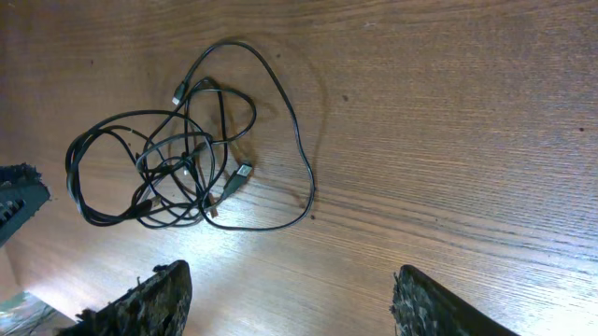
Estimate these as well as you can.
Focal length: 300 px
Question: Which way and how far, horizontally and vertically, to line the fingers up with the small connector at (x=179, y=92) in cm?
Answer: Go 13.1 centimeters left and 0.7 centimeters up.

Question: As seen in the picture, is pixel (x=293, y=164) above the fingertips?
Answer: Yes.

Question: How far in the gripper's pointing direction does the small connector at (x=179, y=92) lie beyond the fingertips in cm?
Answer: 26.7 centimeters or so.

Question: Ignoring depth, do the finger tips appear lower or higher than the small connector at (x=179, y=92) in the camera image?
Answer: The finger tips are lower in the camera image.

